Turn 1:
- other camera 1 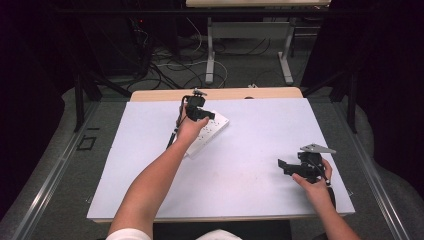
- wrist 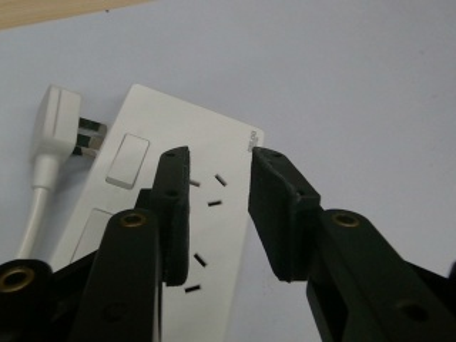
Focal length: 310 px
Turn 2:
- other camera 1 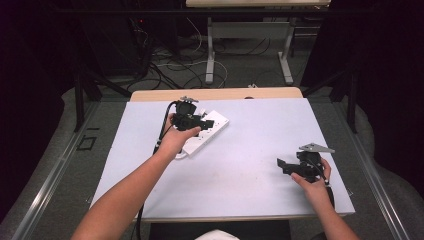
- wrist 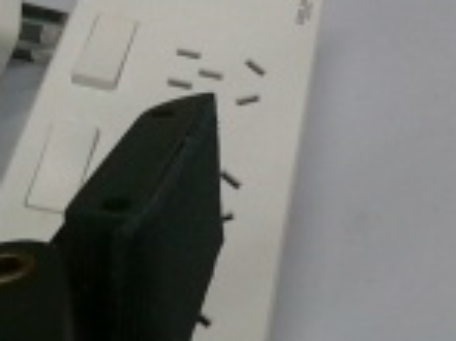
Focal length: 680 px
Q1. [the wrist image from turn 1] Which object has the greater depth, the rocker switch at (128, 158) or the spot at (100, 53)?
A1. Probably the spot at (100, 53).

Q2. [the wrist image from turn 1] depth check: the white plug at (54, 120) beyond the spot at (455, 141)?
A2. No

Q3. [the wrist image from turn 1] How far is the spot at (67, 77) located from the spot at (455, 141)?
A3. Looks like 12.1 inches.

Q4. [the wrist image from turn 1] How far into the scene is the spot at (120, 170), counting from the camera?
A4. 6.0 inches, roughly.

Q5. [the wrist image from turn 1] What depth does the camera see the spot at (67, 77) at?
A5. I'd estimate 7.5 inches.

